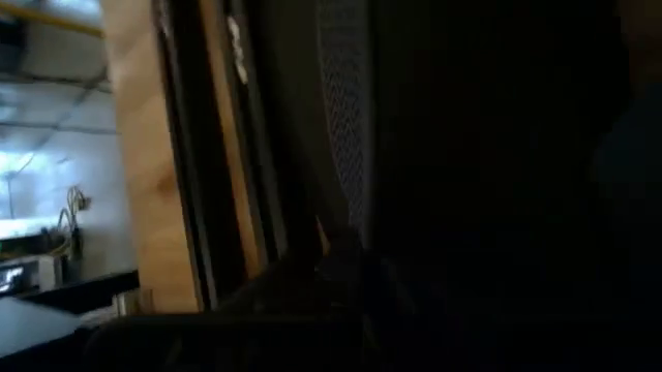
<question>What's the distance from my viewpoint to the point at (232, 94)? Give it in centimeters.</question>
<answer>16.7 centimeters</answer>
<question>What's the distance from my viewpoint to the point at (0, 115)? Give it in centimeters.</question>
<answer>290.8 centimeters</answer>
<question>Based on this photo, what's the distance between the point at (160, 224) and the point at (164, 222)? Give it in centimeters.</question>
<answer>0.5 centimeters</answer>
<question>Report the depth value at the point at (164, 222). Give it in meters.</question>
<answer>0.213 meters</answer>
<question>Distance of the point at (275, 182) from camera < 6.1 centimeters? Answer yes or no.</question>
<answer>no</answer>
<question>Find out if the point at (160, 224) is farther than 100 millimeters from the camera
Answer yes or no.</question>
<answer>yes</answer>
